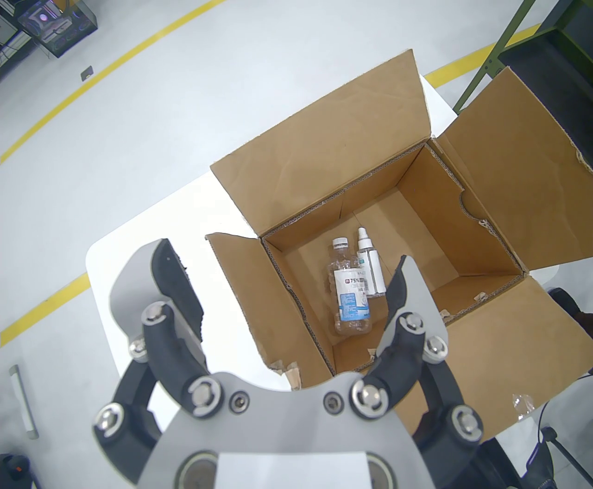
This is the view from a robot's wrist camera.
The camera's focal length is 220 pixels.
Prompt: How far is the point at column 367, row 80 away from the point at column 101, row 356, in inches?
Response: It comes to 66.7 in.

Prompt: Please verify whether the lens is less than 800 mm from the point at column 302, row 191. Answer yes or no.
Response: Yes

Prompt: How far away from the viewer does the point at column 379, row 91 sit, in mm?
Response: That's 282 mm.

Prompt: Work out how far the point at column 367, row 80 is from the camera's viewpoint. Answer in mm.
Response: Close to 274 mm.

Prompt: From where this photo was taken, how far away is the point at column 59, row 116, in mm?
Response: About 1551 mm.

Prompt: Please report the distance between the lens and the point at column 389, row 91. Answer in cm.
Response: Close to 28.4 cm.

